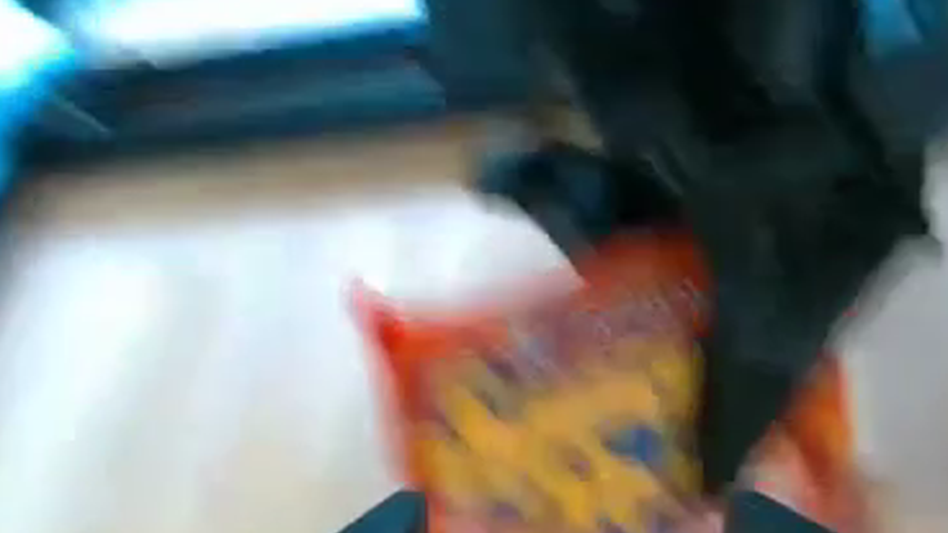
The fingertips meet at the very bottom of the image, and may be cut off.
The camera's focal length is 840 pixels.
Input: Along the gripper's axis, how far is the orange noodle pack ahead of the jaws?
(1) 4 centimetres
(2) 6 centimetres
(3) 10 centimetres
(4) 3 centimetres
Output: (2) 6 centimetres
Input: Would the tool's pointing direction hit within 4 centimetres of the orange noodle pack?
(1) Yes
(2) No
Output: (1) Yes
